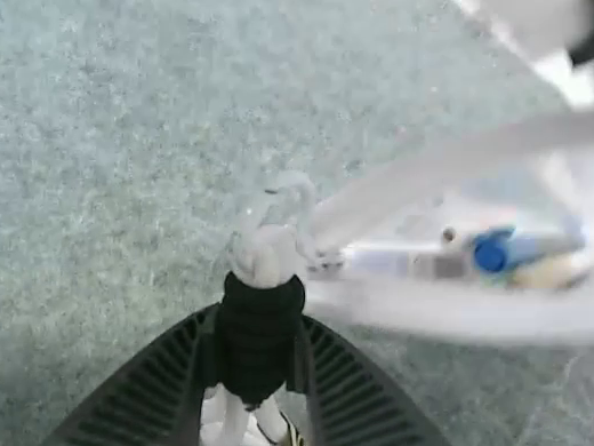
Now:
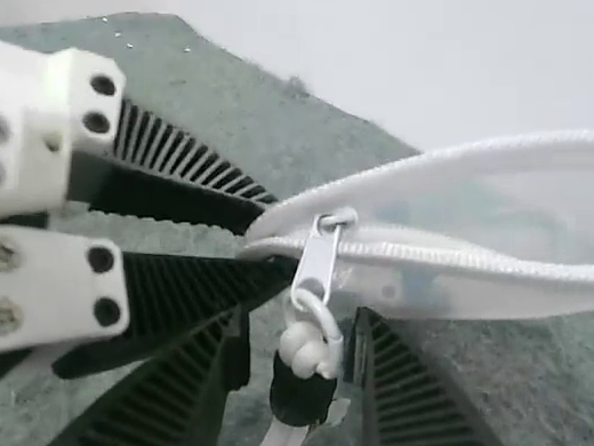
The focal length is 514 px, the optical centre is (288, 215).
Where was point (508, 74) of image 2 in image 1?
out of view
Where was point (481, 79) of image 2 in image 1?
out of view
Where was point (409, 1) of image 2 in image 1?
out of view
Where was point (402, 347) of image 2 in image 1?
on the gripper
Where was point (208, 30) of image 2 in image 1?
out of view
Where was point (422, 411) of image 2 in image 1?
on the gripper
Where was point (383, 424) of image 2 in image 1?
on the gripper
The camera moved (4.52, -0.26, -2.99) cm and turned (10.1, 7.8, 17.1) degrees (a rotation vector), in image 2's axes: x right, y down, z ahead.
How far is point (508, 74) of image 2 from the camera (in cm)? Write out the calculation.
In image 1: out of view, so can't triangulate
Estimated depth ≈ 43.4 cm
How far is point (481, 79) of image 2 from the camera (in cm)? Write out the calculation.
In image 1: out of view, so can't triangulate
Estimated depth ≈ 45.1 cm
